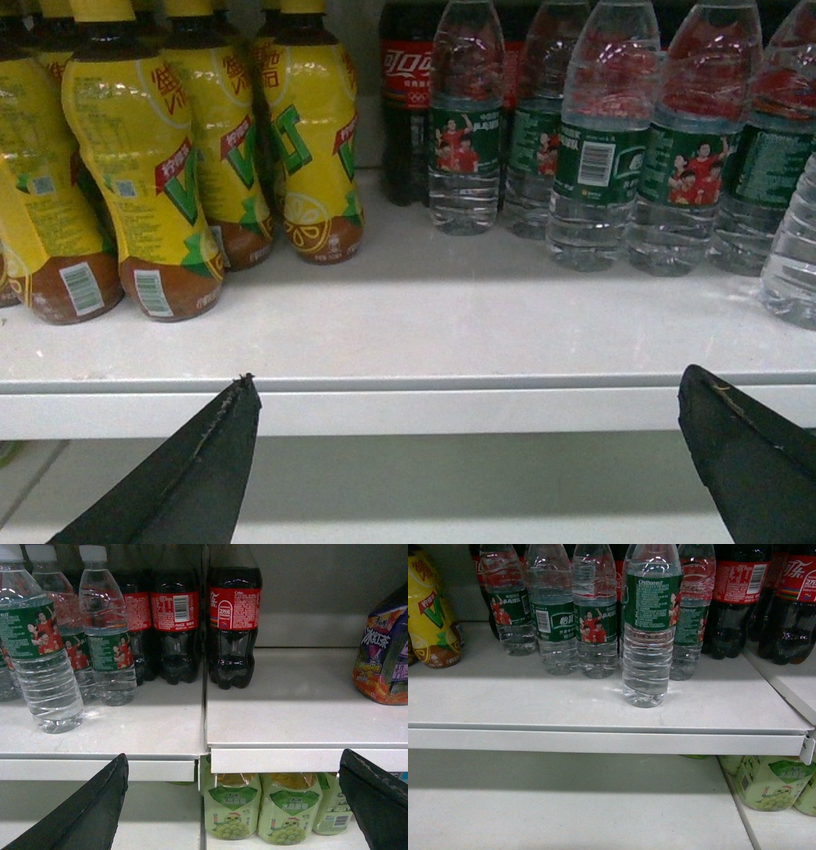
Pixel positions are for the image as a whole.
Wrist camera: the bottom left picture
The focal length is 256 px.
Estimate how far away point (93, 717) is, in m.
0.381
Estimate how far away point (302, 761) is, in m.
0.314
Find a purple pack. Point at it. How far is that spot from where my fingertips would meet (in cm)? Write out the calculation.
Where the fingertips would meet: at (231, 761), depth ≈ 10.1 cm
Purple pack: at (385, 652), depth ≈ 36.4 cm
Ahead = object depth − fingertip depth = 36.4 − 10.1 = 26.3 cm
Right of the fingertips ≈ 24.6 cm
Down from the fingertips ≈ -9.6 cm
Straight-line distance = √(ahead² + right² + down²) = √(26.3² + 24.6² + (-9.6)²) = 37.3 cm
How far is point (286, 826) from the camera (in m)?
0.425
